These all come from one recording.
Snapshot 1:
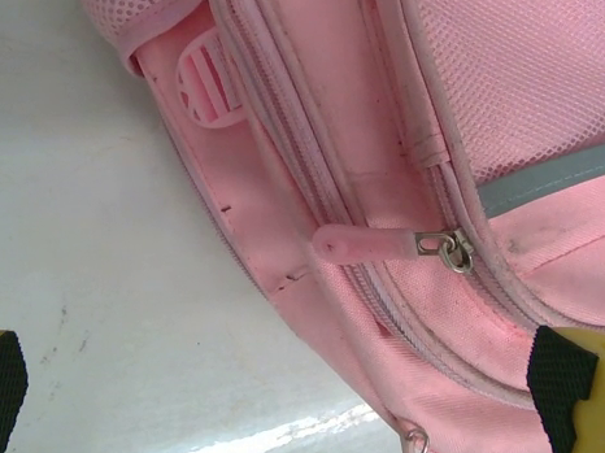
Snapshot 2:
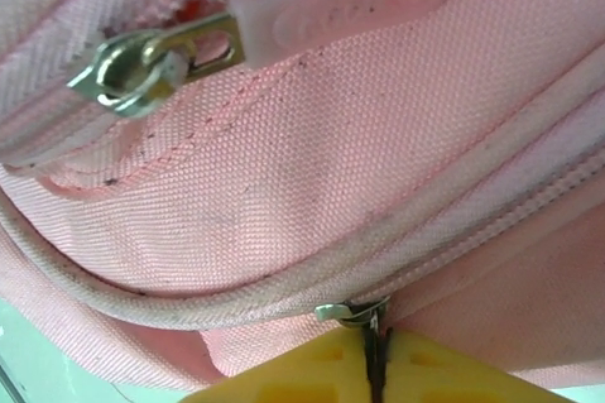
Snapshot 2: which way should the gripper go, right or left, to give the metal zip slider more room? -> Right
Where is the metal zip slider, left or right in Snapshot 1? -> Right
